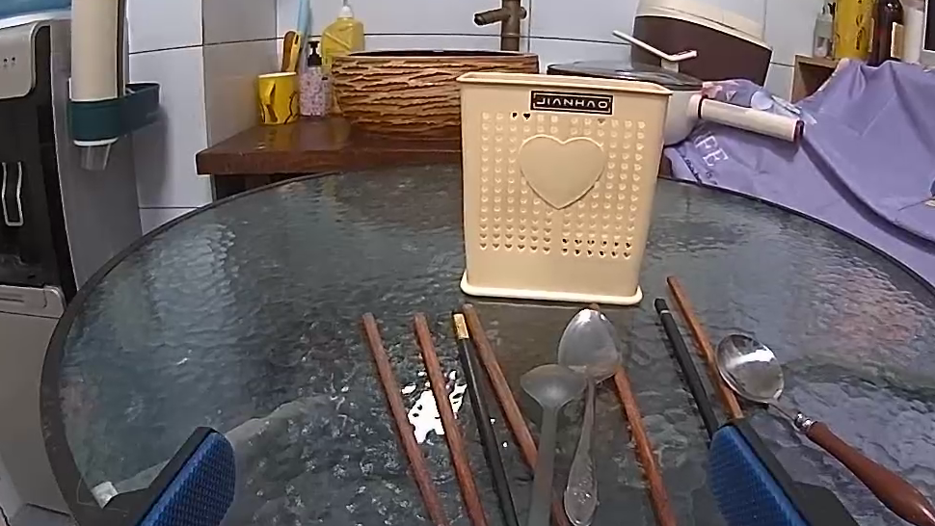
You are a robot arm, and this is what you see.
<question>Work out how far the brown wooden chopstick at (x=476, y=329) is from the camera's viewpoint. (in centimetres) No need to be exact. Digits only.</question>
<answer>37</answer>
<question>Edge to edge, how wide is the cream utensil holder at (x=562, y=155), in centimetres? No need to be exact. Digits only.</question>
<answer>13</answer>
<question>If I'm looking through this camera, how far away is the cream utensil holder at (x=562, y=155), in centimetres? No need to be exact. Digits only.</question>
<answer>38</answer>
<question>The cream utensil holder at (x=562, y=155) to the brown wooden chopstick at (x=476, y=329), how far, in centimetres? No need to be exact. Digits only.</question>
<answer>13</answer>
